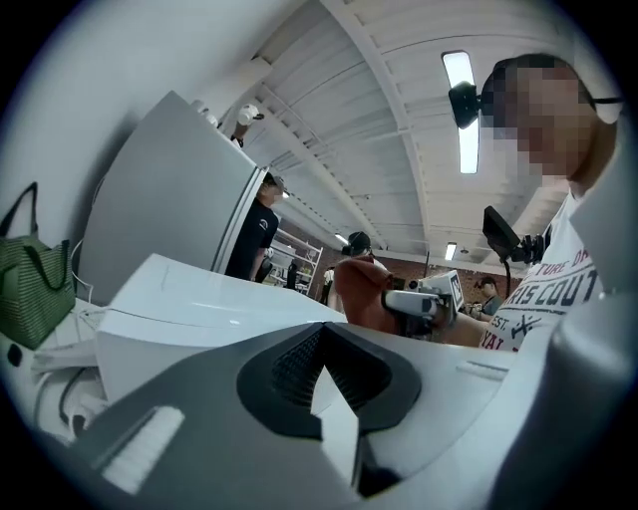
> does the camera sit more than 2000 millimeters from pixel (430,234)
yep
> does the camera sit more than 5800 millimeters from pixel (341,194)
nope
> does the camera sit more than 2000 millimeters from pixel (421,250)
yep
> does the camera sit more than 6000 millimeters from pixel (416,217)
nope
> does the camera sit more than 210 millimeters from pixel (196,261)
yep
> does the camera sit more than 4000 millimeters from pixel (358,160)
nope
